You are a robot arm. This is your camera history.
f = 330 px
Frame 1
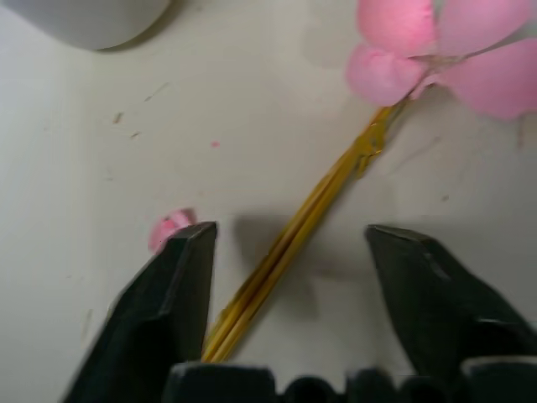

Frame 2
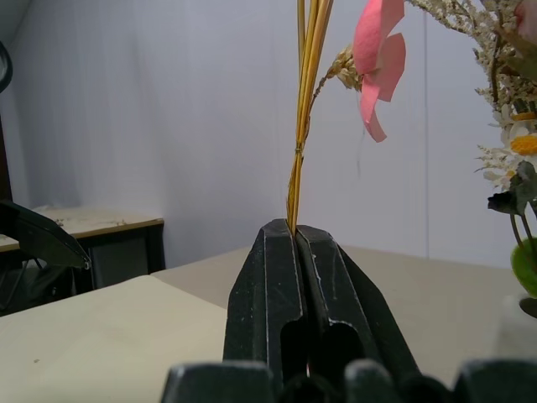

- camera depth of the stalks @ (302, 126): 4 inches
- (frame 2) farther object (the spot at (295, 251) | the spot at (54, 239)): the spot at (54, 239)
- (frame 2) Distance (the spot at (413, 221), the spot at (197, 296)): 18 inches
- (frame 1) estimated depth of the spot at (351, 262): 4 inches
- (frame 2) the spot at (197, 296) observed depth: 22 inches
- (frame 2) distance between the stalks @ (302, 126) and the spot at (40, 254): 7 inches
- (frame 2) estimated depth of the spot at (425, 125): 25 inches
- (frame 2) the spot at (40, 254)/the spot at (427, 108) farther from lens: the spot at (427, 108)
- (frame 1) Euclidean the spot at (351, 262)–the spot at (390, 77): 2 inches
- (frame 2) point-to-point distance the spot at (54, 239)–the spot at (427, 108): 25 inches
